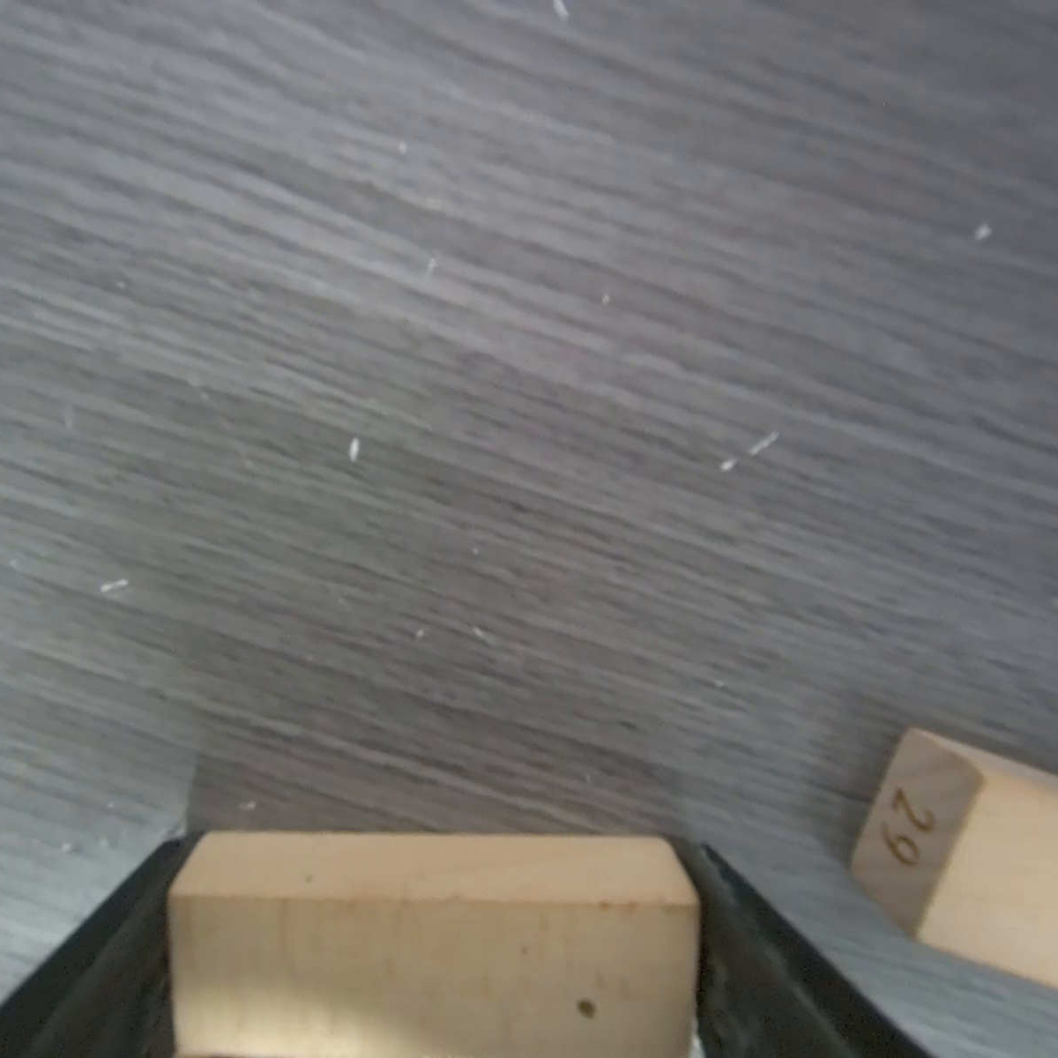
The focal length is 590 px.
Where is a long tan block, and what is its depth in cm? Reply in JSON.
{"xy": [347, 945], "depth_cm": 7.7}
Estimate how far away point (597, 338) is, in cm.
8.4
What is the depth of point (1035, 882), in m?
0.078
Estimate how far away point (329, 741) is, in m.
0.093
